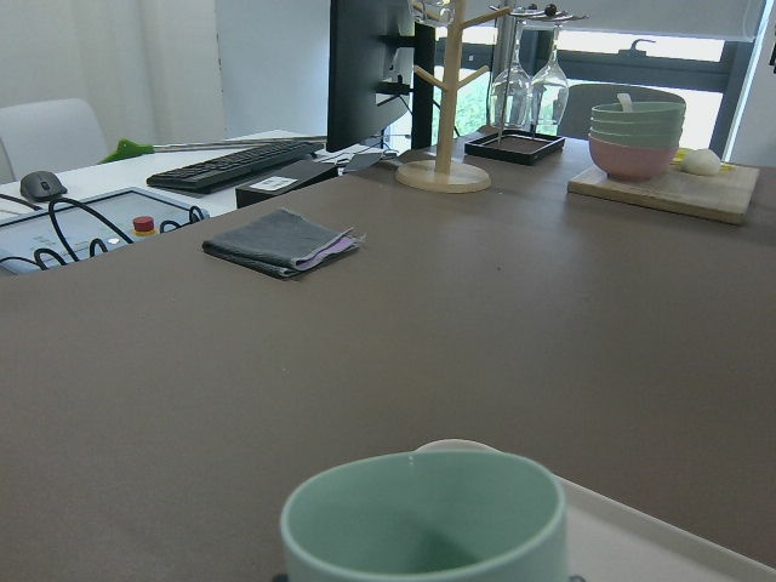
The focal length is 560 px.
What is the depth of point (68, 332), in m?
0.44
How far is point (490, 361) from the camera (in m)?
0.43
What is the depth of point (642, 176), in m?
0.85
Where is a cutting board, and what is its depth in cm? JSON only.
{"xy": [720, 197], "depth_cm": 81.1}
